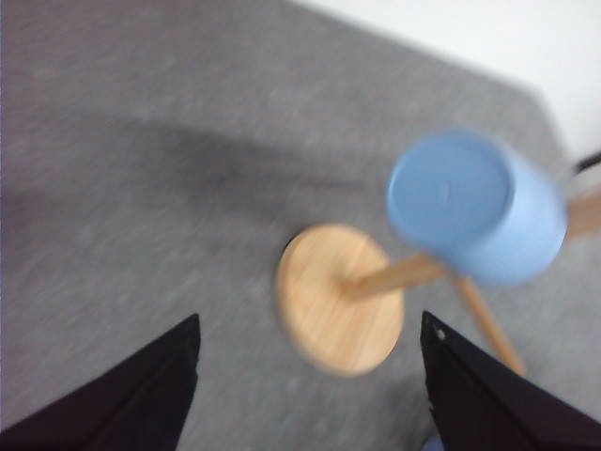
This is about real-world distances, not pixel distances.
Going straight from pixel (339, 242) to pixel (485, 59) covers 0.591 metres.
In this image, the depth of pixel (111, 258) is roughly 0.333 metres.
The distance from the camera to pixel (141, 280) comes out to 0.340 metres.
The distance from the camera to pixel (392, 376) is 0.443 metres.
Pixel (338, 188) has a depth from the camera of 0.498 metres.
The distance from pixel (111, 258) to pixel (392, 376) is 0.294 metres.
